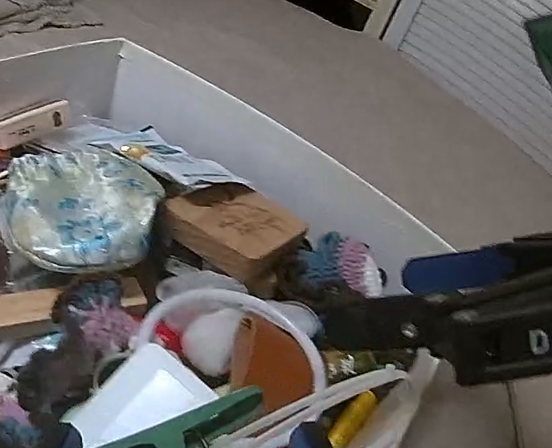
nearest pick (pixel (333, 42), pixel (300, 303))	pixel (300, 303)
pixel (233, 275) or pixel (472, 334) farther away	pixel (233, 275)
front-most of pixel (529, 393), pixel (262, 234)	pixel (262, 234)
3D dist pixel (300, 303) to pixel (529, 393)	28.2 centimetres
